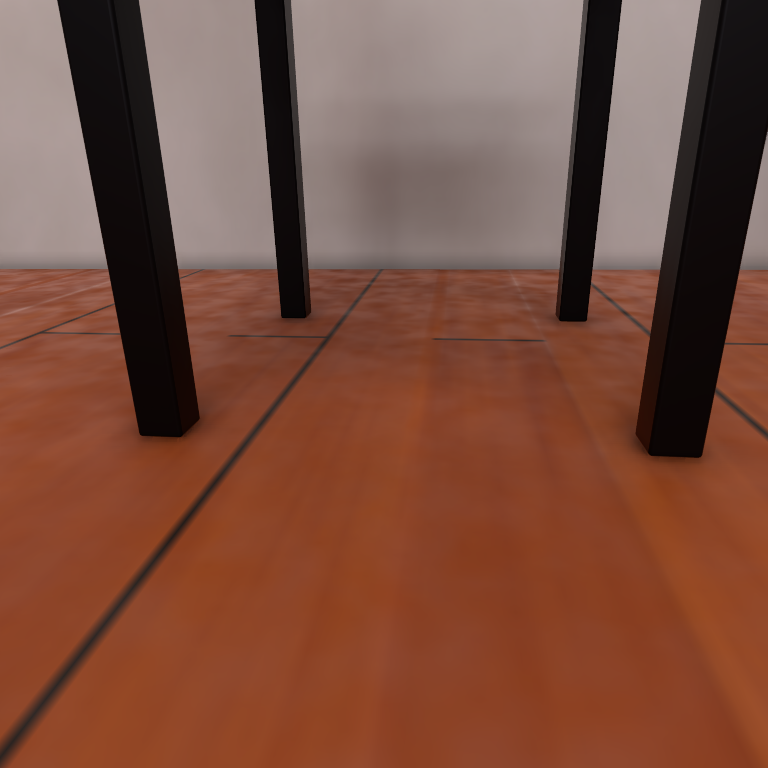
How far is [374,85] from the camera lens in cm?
106.1

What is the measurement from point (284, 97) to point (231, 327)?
0.965 ft

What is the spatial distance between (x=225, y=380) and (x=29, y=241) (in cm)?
99.1

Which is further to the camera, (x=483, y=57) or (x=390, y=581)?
(x=483, y=57)

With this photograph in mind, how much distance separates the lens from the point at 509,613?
0.259m

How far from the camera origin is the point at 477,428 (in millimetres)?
444

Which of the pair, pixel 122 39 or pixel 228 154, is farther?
pixel 228 154

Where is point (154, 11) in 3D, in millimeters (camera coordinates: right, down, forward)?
(-432, -701, 1063)

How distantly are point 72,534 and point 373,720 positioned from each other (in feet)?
0.692

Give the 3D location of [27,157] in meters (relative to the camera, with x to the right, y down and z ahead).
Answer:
(-0.751, -0.477, 1.190)

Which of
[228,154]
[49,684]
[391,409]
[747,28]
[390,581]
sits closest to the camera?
[49,684]

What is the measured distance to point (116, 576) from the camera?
288mm

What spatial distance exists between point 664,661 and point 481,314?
1.974 feet

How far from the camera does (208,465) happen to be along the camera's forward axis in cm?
39.6

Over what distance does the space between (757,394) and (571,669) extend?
1.266ft

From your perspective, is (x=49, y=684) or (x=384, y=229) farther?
(x=384, y=229)

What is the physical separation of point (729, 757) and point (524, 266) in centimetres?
103.0

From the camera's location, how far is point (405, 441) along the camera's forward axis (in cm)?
42.5

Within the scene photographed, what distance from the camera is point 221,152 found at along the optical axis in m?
1.138

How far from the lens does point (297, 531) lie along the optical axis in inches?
12.64

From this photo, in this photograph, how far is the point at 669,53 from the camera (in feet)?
3.234

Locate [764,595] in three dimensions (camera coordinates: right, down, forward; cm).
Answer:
(17.9, 10.0, 26.6)

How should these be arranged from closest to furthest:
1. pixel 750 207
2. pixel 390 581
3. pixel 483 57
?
pixel 390 581, pixel 750 207, pixel 483 57
